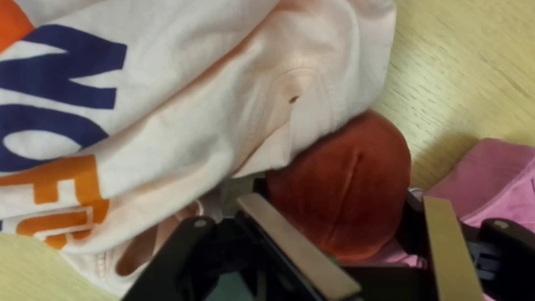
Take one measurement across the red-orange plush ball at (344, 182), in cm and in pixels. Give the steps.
Physical size ≈ 5.3 cm
Endpoints: (319, 140), (383, 244)
Size in pixels = √((383 − 319)² + (244 − 140)²) = 122 px
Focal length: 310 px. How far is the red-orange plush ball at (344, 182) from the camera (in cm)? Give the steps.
Depth = focal length × physical size / size in pixels = 310 × 5.3 / 122 = 13.5 cm
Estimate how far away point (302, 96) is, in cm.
13.9
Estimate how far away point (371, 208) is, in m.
0.13
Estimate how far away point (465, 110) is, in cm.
17.9
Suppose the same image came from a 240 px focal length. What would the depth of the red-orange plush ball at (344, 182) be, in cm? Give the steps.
Depth = focal length × physical size / size in pixels = 240 × 5.3 / 122 = 10.4 cm
